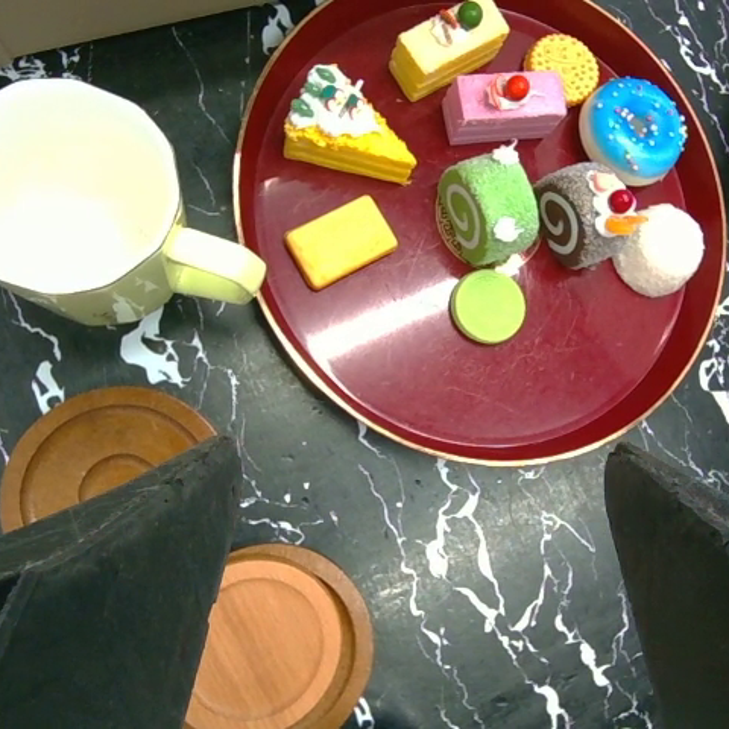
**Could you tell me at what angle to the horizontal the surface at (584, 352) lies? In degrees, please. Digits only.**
0

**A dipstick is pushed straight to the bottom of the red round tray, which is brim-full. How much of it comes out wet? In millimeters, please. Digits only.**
21

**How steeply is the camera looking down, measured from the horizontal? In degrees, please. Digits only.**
79

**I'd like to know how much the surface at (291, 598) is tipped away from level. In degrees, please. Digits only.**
5

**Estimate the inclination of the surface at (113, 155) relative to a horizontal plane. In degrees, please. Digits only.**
1

